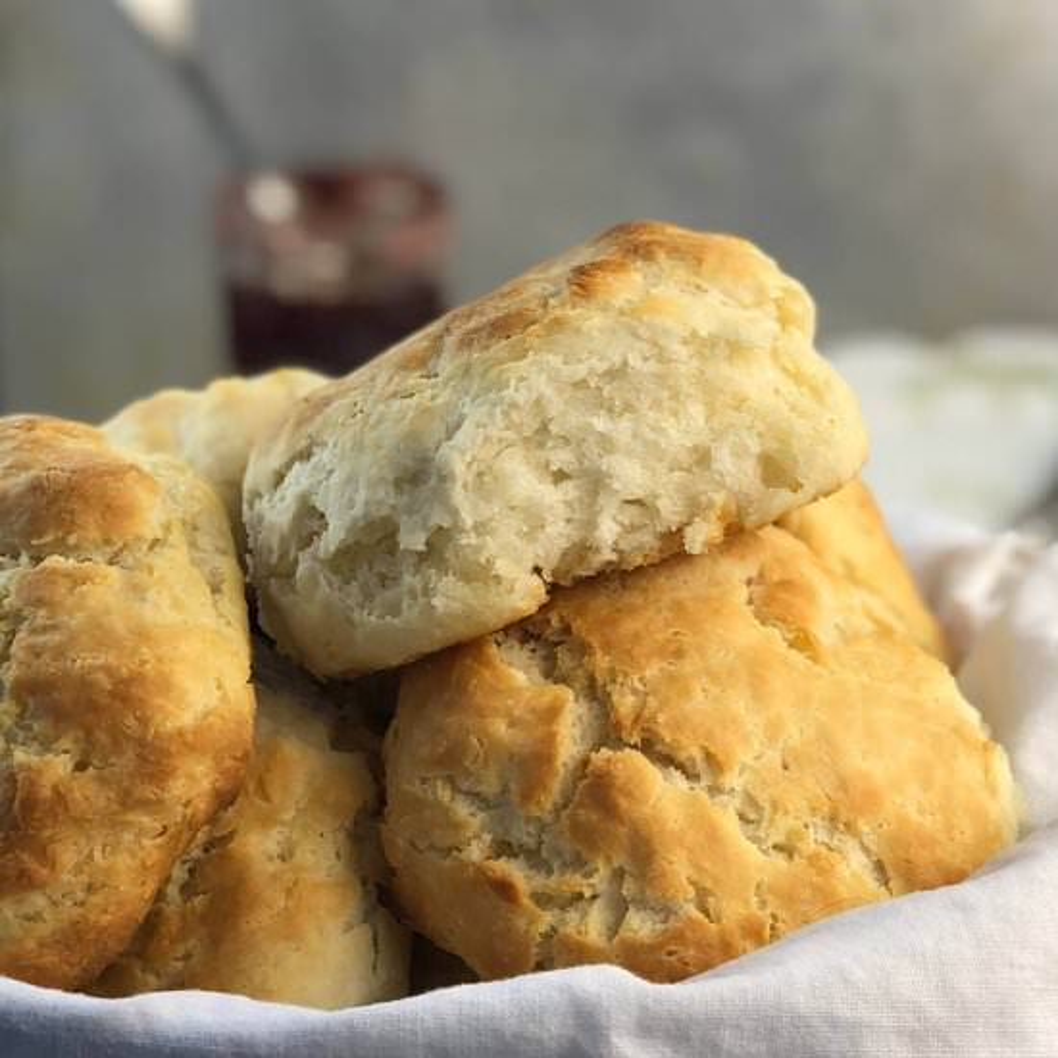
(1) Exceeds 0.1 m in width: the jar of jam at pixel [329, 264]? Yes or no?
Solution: no
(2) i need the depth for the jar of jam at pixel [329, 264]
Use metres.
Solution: 0.653 m from the camera.
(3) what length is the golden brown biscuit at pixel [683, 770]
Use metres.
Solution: 0.080 m.
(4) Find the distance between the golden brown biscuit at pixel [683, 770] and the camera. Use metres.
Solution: It's 0.352 m away.
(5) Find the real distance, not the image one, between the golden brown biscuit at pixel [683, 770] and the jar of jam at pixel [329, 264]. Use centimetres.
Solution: roughly 32.4 cm
